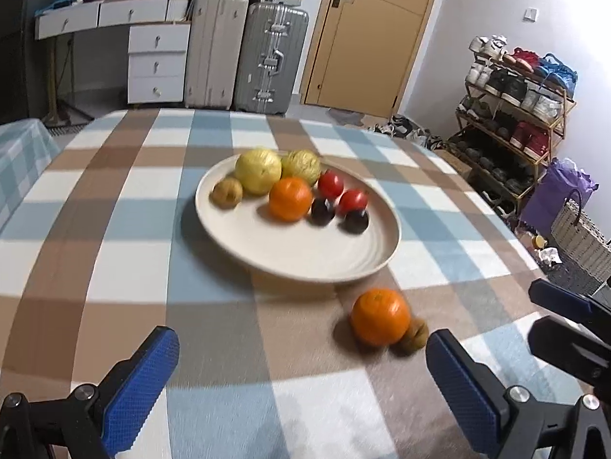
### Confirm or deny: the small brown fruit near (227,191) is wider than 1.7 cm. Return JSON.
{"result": true}

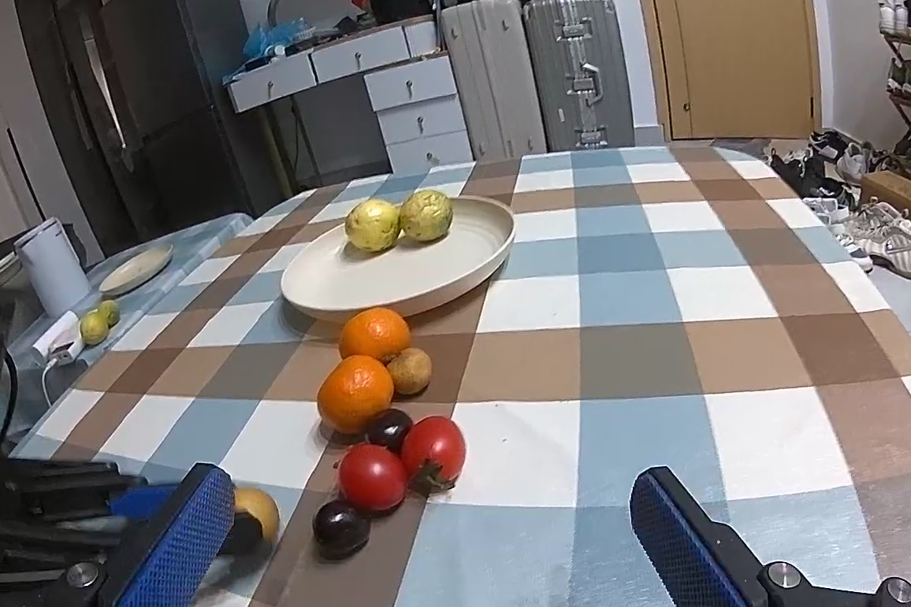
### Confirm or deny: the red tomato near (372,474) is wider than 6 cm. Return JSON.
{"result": false}

